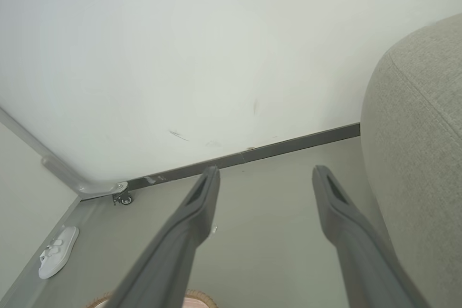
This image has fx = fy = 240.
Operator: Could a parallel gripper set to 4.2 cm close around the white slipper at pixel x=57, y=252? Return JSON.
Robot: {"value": false}
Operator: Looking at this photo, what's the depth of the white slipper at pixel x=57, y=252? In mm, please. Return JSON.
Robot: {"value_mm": 736}
